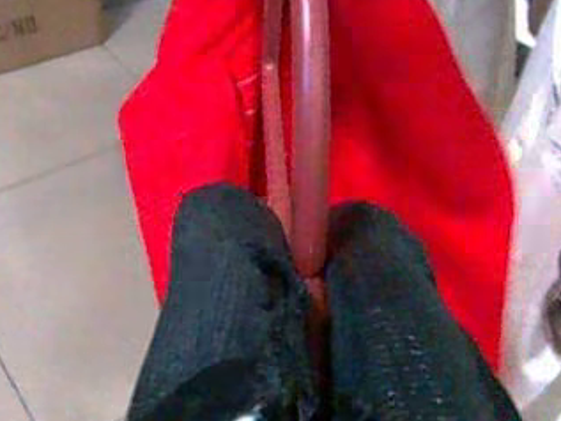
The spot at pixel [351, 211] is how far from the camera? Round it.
Close to 9 centimeters.
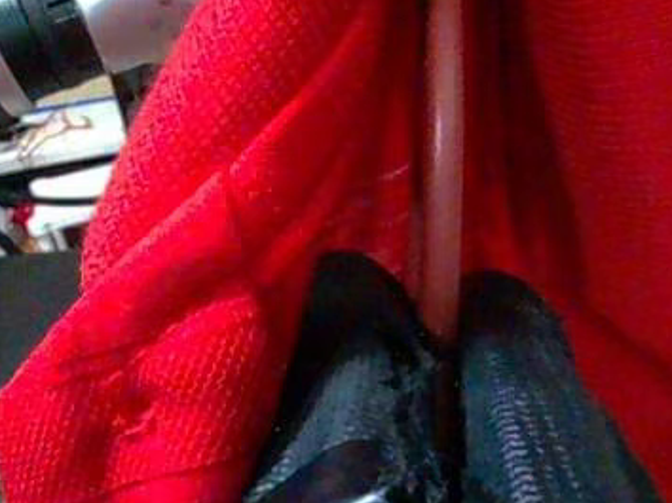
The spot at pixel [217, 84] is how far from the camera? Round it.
Close to 8 centimeters.
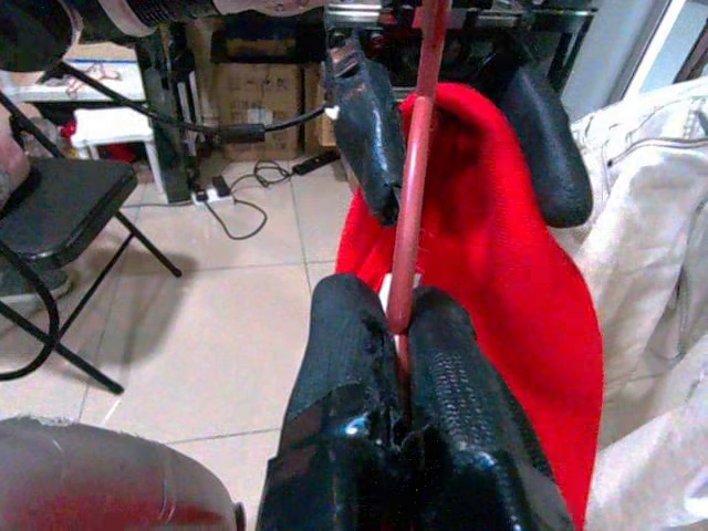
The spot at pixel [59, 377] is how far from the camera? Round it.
Close to 107 centimeters.
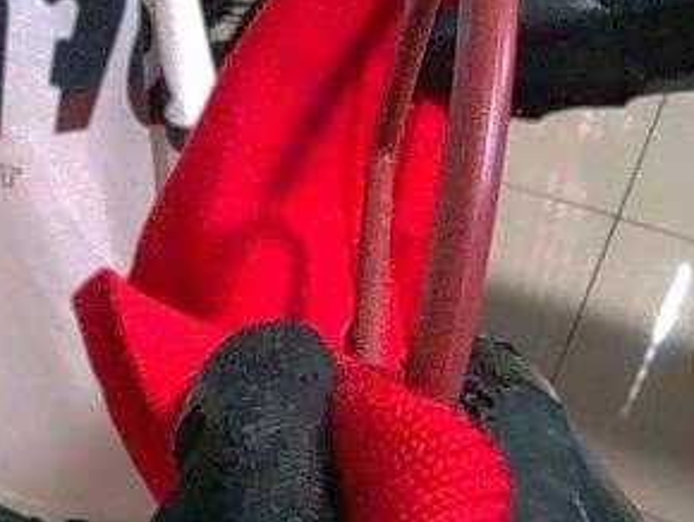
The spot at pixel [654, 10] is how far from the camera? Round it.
Close to 18 centimeters.
